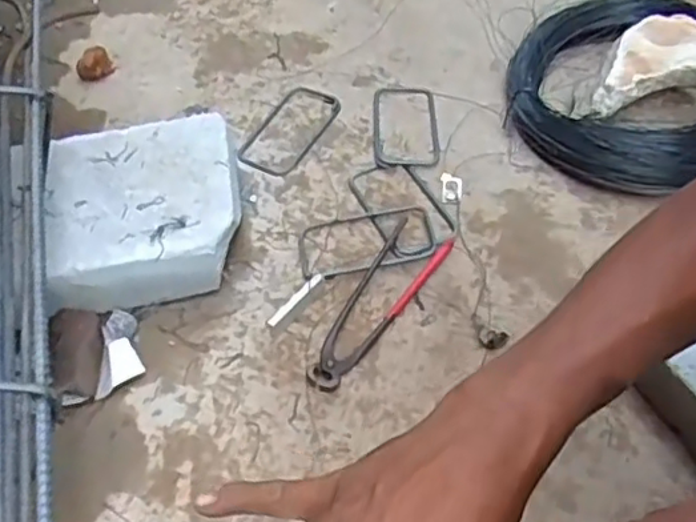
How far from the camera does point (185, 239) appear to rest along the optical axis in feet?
2.391

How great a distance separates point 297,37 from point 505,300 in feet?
1.638

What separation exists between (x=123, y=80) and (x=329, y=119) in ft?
0.954

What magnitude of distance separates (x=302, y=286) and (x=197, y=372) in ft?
0.427

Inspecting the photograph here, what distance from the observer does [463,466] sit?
1.081 ft

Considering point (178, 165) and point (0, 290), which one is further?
point (178, 165)

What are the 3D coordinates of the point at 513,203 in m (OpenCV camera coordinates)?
(0.185, -0.065, 0.826)

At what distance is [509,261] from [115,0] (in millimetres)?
739

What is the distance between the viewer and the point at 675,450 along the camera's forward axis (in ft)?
2.112

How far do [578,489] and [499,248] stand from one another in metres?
0.258

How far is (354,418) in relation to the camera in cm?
69.2

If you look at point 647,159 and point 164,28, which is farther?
point 164,28

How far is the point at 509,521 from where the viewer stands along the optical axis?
32.7cm

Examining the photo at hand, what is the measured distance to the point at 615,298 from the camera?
37.3 centimetres

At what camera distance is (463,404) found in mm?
345

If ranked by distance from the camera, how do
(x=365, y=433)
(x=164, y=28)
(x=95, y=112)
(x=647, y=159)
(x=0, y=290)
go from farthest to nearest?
1. (x=164, y=28)
2. (x=95, y=112)
3. (x=647, y=159)
4. (x=365, y=433)
5. (x=0, y=290)

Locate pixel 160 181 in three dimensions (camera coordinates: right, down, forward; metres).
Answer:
(-0.193, -0.082, 0.778)

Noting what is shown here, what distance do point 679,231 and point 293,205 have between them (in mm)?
526

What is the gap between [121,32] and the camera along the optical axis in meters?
1.077

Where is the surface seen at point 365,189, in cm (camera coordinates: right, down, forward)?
(2.0, -8.2, 85.5)

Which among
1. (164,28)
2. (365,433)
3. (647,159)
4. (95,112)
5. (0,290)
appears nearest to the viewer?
(0,290)

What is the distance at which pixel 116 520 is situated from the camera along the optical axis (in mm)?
655

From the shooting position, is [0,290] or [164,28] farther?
[164,28]
